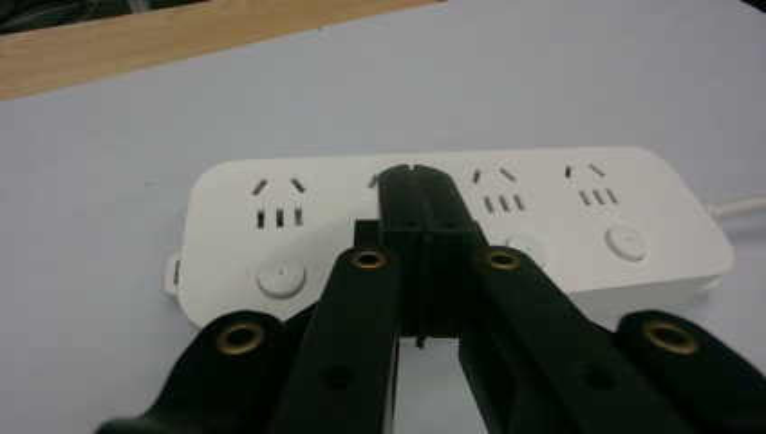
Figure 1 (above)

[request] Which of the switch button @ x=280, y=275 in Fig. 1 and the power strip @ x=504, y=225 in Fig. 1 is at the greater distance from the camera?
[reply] The power strip
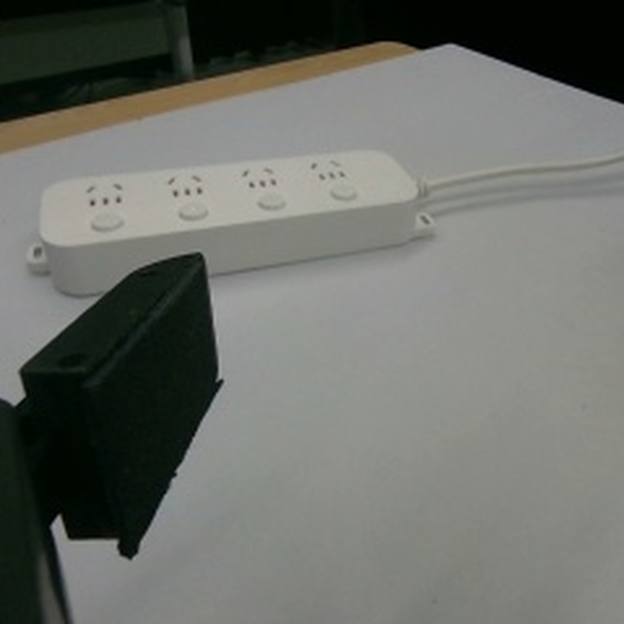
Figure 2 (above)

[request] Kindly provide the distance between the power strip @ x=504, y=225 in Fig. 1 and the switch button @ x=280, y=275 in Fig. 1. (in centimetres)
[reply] 8.3 centimetres
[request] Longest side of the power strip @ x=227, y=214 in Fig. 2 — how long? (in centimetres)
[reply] 19.6 centimetres
